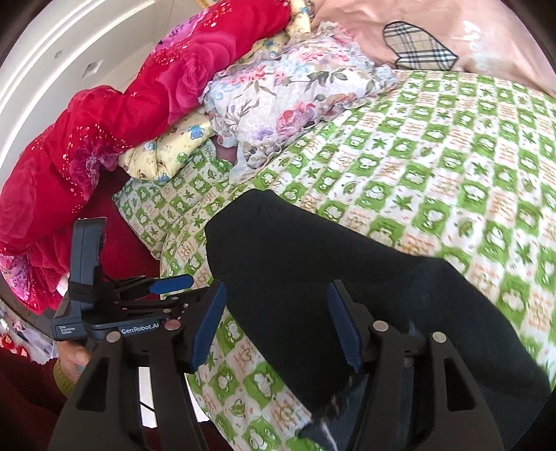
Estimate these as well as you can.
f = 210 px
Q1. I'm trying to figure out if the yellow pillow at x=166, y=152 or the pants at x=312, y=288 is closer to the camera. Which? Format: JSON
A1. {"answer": "pants"}

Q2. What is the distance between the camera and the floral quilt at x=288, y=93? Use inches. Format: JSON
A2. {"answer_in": 14.9}

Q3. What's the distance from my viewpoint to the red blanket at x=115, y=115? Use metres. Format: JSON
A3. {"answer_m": 0.258}

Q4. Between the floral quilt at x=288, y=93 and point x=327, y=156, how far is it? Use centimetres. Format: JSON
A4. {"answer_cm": 17.8}

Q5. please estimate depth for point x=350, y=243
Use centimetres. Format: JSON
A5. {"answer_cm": 20.1}

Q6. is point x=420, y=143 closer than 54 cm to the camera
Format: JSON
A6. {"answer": true}

